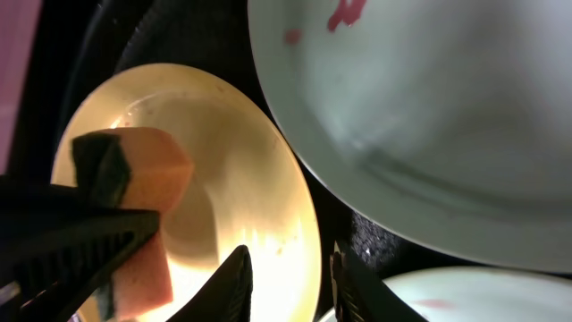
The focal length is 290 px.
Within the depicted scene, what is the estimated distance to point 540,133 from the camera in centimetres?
9.8

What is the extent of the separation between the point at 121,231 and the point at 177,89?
0.261ft

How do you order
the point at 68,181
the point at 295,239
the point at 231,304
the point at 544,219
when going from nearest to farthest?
the point at 231,304 < the point at 544,219 < the point at 295,239 < the point at 68,181

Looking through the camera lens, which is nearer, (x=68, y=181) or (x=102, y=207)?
(x=102, y=207)

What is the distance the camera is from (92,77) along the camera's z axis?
0.630 feet

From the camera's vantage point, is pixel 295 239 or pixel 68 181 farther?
pixel 68 181

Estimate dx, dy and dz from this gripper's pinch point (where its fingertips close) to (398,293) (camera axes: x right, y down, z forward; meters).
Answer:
(0.045, 0.018, 0.019)

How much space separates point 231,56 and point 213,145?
0.158 feet

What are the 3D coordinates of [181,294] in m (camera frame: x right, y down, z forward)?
(-0.062, 0.083, 0.177)

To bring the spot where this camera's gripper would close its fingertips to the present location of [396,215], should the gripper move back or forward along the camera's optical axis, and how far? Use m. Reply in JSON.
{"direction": "forward", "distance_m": 0.023}

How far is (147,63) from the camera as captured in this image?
0.574 feet

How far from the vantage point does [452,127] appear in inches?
4.31

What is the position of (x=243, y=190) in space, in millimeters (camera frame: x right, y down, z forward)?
(-21, 17, 155)

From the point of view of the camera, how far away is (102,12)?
7.25 inches

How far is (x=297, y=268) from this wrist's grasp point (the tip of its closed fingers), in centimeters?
5.2

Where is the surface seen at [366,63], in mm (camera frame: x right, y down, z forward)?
(34, -39, 119)

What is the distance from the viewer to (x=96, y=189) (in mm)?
112

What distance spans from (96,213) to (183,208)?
0.061m

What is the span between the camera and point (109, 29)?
18.4 centimetres

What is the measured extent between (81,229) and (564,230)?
0.539 feet

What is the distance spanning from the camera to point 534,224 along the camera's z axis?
9.9cm

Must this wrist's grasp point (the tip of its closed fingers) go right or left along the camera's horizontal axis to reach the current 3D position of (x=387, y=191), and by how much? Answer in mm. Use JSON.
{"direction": "right", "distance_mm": 44}

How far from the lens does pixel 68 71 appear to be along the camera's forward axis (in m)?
0.195

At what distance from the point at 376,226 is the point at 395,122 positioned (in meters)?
0.047

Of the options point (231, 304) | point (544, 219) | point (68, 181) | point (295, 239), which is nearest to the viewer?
point (231, 304)

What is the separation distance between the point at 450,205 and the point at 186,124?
13.7cm

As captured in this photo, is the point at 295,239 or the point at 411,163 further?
the point at 295,239
